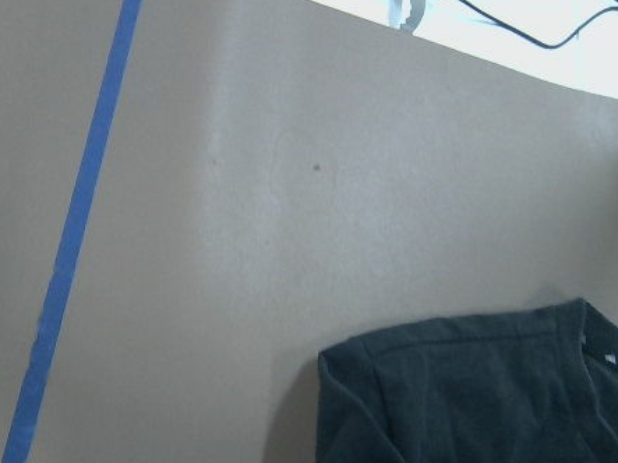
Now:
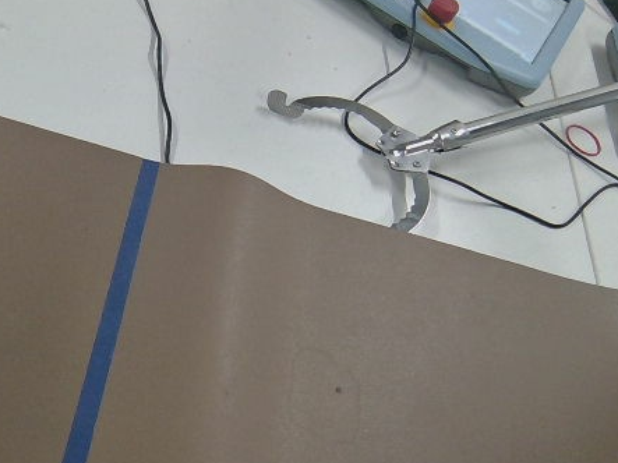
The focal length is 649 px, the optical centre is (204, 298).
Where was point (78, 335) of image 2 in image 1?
[77, 105]
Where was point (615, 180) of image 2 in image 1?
[616, 3]
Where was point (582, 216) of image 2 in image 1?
[577, 38]
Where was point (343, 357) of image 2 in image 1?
[324, 139]
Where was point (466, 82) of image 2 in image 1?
out of view
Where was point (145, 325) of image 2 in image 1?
[140, 100]
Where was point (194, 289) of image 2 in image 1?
[186, 69]
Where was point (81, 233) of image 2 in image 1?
[78, 11]
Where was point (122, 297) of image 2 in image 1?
[117, 73]
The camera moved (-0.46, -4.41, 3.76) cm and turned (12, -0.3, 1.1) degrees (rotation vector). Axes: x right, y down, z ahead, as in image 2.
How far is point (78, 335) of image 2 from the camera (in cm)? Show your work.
Same point in image 1: (77, 105)
Lens distortion: small
Corrected for the turn = (77, 105) rotated by (-12, 0.3, -1.1) degrees = (83, 249)
Disparity in y = 249 - 335 = -86 px
Pixels from centre = 249 - 298 = -49 px
Depth = (focal length * move down - pixels from centre * move ahead) / disparity = (649 * (-4.41) - (-49) * 3.76) / (-86) = (-2862.09 - (-184.24)) / (-86) = -2677.85 / (-86) = 31.1 cm
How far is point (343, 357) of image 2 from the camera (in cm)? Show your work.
Same point in image 1: (324, 139)
Lens distortion: small
Corrected for the turn = (324, 139) rotated by (-12, 0.3, -1.1) degrees = (322, 276)
Disparity in y = 276 - 357 = -81 px
Pixels from centre = 276 - 298 = -22 px
Depth = (focal length * move down - pixels from centre * move ahead) / disparity = (649 * (-4.41) - (-22) * 3.76) / (-81) = (-2862.09 - (-82.72)) / (-81) = -2779.37 / (-81) = 34.3 cm
